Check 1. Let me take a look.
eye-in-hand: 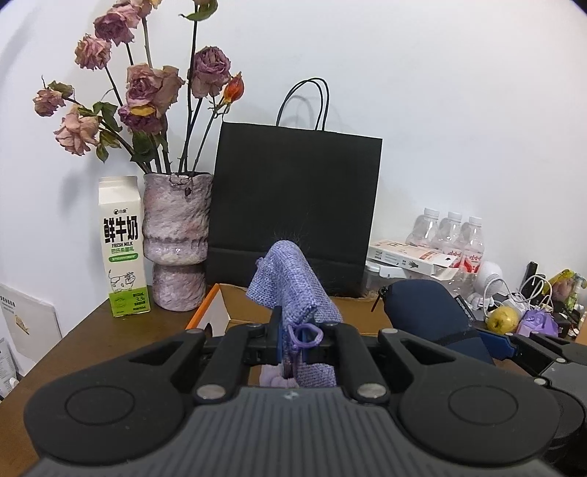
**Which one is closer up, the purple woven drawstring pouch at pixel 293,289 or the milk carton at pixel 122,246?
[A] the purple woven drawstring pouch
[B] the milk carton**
A

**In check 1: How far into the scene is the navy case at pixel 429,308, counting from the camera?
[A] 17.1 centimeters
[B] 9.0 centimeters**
A

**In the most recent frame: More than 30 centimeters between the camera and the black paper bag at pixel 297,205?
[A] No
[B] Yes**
B

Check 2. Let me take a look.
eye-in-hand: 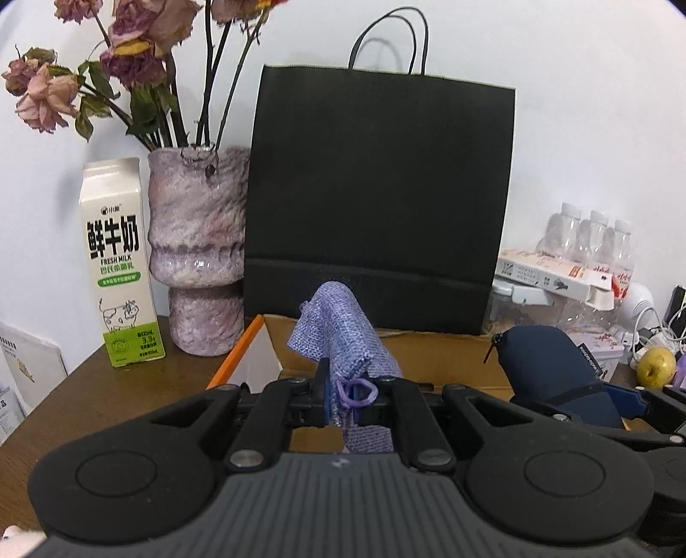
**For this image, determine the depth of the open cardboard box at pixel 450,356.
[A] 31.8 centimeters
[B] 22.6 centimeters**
A

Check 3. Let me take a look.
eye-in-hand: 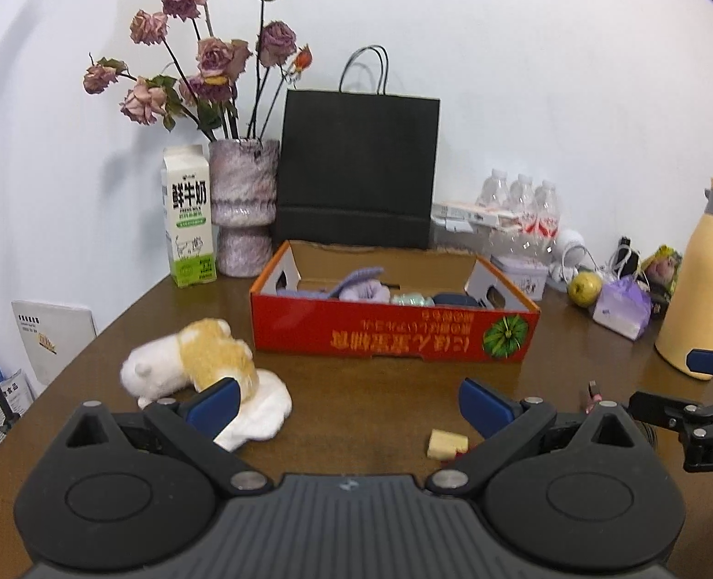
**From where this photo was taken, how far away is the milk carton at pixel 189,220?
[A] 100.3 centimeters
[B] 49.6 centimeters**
B

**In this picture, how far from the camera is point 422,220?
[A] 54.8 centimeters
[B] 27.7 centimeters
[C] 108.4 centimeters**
A

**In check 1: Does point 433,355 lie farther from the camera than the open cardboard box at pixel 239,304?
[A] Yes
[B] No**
B

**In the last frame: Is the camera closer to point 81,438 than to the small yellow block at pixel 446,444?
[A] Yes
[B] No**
A

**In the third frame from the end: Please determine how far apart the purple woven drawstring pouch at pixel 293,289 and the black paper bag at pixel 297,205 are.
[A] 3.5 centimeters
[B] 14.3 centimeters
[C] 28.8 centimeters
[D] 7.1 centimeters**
C

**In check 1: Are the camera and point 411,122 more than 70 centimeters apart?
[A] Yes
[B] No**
B

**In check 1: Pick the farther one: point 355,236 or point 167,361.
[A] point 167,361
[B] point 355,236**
B

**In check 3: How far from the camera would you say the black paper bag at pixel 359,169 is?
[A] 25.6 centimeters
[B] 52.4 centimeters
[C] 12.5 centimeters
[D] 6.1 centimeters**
B

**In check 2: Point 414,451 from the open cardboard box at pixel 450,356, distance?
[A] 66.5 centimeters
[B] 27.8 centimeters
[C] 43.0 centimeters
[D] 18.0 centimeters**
B

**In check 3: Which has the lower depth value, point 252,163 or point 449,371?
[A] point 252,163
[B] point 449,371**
B

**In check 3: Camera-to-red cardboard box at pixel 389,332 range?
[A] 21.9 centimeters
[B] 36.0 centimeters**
B

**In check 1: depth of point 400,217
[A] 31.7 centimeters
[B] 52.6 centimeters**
B

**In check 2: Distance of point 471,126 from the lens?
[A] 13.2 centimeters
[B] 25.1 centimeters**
B

